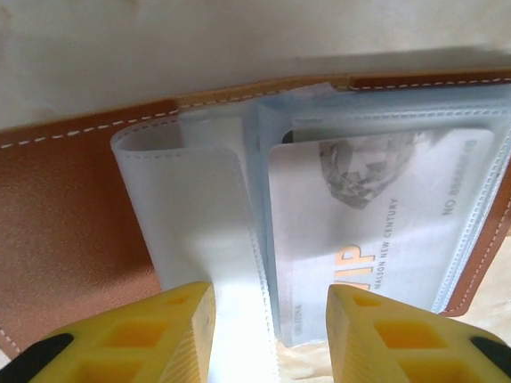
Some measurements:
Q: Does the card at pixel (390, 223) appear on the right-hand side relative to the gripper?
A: Yes
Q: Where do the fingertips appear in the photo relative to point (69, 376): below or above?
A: Above
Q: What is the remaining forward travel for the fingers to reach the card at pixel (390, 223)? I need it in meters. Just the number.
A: 0.013
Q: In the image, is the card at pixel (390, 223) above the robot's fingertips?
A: Yes
